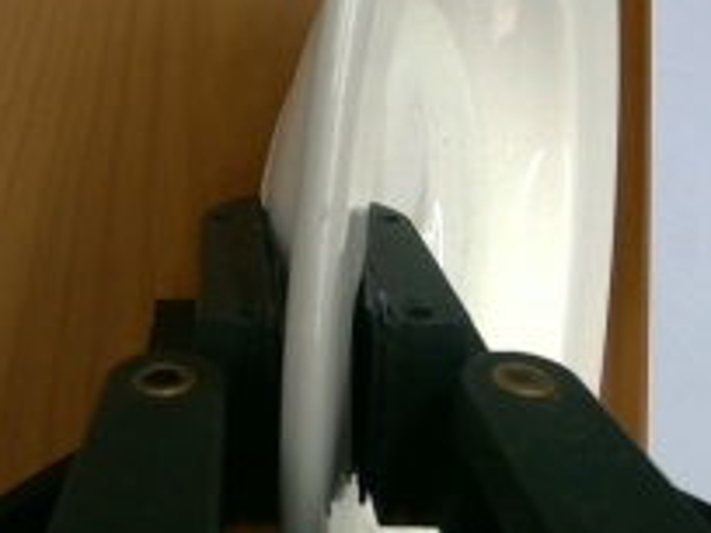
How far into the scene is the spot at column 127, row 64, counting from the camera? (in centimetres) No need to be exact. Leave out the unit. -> 17
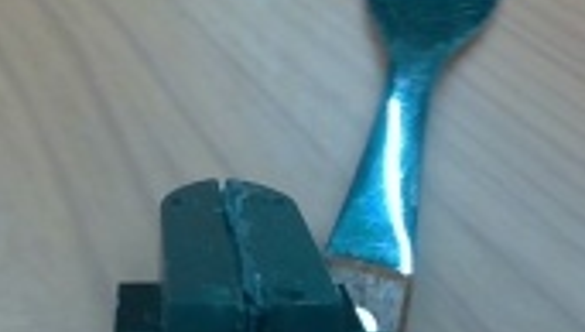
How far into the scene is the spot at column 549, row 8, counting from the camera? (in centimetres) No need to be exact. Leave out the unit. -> 14
